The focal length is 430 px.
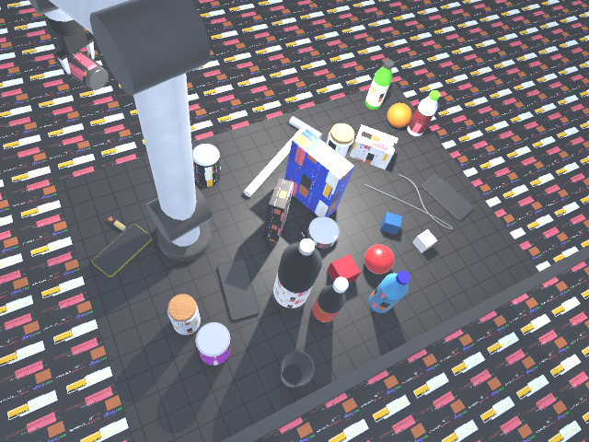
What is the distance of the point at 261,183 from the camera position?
49.52 inches

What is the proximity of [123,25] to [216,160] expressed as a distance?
0.650m

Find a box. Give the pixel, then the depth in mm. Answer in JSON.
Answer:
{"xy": [317, 173], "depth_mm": 1104}

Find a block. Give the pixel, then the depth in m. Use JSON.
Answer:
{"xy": [391, 223], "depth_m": 1.209}

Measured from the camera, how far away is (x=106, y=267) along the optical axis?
1.088 metres

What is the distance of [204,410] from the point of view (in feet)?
3.188

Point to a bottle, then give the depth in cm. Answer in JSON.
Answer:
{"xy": [423, 114], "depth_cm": 134.9}

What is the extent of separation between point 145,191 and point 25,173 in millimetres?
1258

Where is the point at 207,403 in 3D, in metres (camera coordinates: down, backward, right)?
(0.411, -0.978, -0.196)

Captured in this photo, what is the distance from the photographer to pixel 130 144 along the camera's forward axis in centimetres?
225.1

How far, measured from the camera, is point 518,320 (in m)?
2.056

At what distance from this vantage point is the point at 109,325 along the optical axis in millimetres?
1031

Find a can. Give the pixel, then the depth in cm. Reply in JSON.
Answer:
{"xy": [213, 343], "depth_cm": 93.5}

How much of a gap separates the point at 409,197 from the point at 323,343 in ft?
1.717

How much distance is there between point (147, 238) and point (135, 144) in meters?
1.278

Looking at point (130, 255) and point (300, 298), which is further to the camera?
point (130, 255)

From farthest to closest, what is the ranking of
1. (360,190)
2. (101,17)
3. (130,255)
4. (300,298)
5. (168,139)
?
1. (360,190)
2. (130,255)
3. (300,298)
4. (168,139)
5. (101,17)

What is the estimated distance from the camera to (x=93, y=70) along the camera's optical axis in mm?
1061

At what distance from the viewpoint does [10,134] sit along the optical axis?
2.187 metres

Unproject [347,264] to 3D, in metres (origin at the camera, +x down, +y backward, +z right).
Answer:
(0.113, -1.121, 0.136)

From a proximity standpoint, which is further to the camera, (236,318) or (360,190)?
(360,190)
